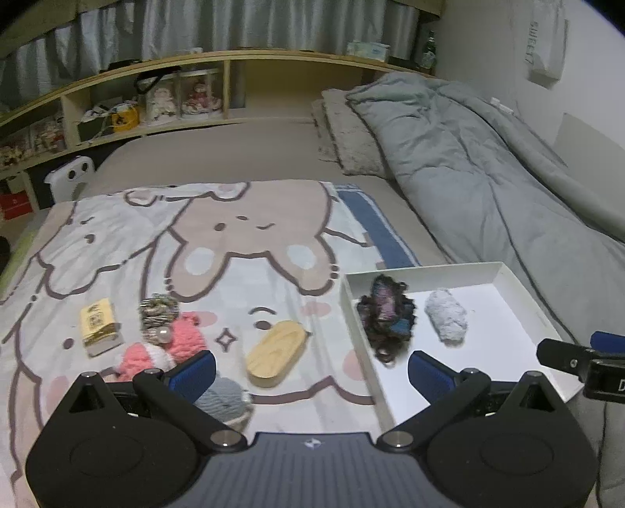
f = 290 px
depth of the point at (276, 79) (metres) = 1.089
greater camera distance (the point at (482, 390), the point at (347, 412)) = point at (347, 412)
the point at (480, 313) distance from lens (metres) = 0.417
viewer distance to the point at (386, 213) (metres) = 0.655
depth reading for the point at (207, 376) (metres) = 0.126
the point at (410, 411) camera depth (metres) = 0.299
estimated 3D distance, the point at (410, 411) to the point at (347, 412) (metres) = 0.075
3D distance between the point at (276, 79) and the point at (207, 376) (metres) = 1.382
